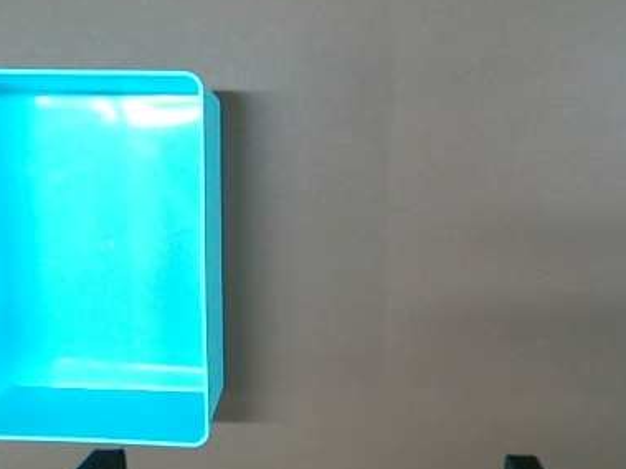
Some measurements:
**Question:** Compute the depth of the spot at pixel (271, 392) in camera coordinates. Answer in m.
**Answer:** It's about 0.654 meters away.

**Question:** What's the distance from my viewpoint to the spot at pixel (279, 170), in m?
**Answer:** The depth is 0.623 meters.

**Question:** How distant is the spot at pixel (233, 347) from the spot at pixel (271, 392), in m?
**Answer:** 0.060 meters

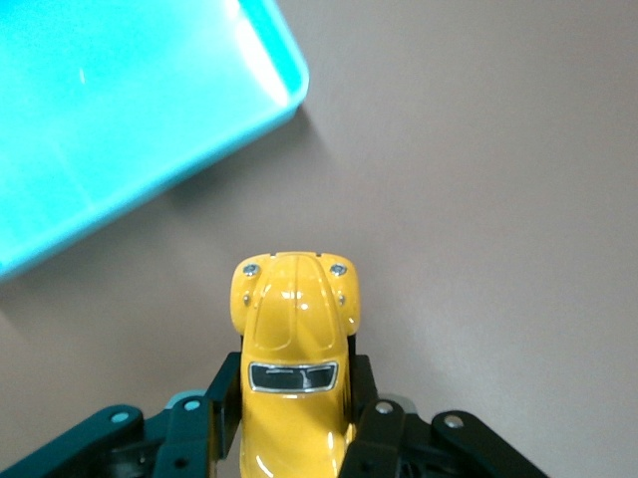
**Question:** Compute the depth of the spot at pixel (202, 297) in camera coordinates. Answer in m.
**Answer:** It's about 0.351 meters away.

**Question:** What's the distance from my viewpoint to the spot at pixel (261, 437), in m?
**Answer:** The depth is 0.135 meters.

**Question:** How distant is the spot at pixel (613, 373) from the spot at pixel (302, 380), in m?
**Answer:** 0.392 meters

